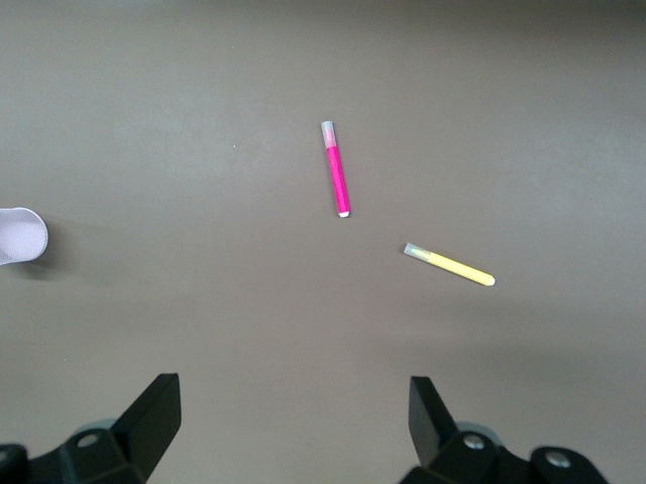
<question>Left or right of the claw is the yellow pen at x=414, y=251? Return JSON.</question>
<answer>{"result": "right"}</answer>
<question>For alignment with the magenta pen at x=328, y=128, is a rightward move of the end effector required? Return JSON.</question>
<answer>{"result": true}</answer>
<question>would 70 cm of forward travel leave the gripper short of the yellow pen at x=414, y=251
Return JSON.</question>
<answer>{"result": false}</answer>
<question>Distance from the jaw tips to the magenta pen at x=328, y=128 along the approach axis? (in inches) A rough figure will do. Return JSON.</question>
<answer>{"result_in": 16}</answer>
